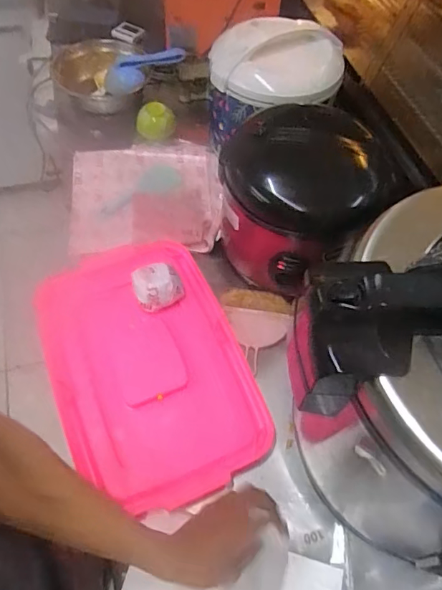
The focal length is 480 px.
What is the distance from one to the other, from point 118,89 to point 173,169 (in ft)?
0.867

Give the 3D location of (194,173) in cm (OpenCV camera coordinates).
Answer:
(-5.6, -25.9, 101.0)

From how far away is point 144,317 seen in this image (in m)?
0.828

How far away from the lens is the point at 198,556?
52.1 cm

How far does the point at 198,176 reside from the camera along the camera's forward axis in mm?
1009

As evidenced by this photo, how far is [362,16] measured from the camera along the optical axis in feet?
3.571

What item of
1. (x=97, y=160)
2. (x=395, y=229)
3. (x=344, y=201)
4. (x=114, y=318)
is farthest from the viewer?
(x=97, y=160)

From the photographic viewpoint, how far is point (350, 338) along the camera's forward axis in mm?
415

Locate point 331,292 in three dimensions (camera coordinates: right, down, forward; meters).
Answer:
(0.097, -0.002, 0.425)

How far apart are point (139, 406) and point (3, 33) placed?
122.8cm

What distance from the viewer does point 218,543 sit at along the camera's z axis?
0.544 meters

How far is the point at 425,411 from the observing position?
409 millimetres

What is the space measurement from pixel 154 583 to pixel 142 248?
0.515 meters

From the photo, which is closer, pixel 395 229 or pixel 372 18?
pixel 395 229

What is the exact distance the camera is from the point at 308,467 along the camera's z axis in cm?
68.8

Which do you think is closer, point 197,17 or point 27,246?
point 27,246

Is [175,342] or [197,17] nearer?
[175,342]

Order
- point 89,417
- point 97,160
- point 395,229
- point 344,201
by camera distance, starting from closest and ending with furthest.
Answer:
1. point 395,229
2. point 344,201
3. point 89,417
4. point 97,160

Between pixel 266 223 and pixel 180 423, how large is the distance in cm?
32.8

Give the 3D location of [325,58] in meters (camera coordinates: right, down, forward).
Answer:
(0.191, -0.432, 0.863)

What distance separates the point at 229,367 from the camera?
0.792m

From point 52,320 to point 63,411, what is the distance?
163 millimetres

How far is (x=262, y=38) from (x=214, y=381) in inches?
24.16
